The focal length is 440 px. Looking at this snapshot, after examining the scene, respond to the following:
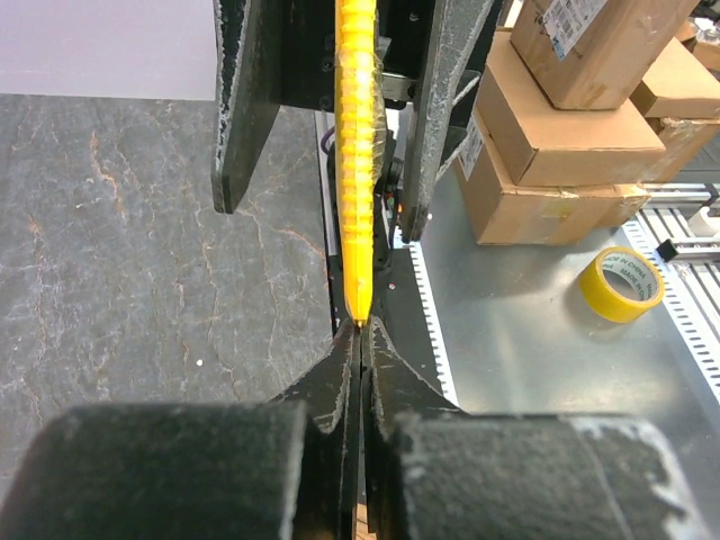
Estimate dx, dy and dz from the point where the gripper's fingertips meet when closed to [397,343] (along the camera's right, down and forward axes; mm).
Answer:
(39, 68, 383)

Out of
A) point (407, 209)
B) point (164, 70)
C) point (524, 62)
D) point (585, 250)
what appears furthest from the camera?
point (164, 70)

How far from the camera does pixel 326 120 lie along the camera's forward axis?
2.449 ft

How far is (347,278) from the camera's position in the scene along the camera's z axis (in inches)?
4.76

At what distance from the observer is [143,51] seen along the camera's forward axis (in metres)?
0.690

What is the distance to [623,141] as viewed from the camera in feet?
1.746

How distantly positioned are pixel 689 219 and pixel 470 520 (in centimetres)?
90.3

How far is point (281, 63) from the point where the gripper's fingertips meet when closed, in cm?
10.3

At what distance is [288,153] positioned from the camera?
69.2cm

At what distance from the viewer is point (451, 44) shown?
119mm

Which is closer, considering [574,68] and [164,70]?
[574,68]

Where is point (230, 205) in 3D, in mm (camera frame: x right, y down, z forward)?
(-37, -18, 119)

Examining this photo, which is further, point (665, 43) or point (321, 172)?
point (321, 172)

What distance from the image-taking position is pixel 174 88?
738 mm

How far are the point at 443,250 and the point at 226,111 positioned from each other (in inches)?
20.77

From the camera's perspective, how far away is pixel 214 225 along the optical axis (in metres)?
0.596

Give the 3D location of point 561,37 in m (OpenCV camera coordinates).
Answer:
(0.234, -0.282, 0.524)

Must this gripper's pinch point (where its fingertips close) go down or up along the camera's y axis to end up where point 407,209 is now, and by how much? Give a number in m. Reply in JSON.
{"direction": "up", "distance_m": 0.035}

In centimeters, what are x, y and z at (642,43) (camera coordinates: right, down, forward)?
(30.6, -25.3, 48.3)

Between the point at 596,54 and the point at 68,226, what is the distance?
2.210 feet

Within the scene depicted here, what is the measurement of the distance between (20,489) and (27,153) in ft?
2.533

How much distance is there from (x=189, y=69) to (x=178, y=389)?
534 mm

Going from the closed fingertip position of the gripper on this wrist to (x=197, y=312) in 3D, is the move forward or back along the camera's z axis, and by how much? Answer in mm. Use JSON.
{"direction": "forward", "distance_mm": 374}

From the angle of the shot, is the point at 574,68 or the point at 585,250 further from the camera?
the point at 585,250

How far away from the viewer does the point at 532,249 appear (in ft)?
2.120

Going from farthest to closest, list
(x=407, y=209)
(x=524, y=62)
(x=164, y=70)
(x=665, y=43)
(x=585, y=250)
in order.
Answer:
(x=164, y=70)
(x=585, y=250)
(x=524, y=62)
(x=665, y=43)
(x=407, y=209)

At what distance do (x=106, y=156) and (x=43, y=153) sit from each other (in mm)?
85
